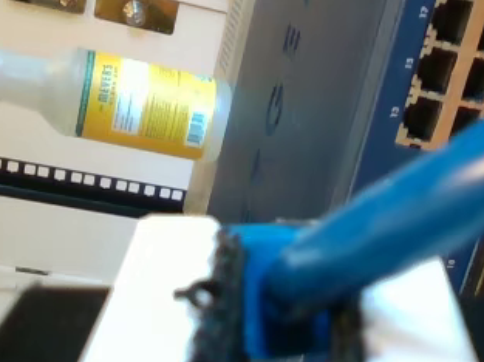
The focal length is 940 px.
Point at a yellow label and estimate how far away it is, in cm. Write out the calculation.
Position in the image: (143, 105)
Edges: (84, 93), (210, 119)
Size in pixels = √((210 − 84)² + (119 − 93)²) = 129 px
Actual size ≈ 9.5 cm
Depth = focal length × actual size / size in pixels = 940 × 9.5 / 129 = 69.2 cm
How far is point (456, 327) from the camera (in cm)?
8.8
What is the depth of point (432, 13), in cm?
26.0
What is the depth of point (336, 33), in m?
0.32
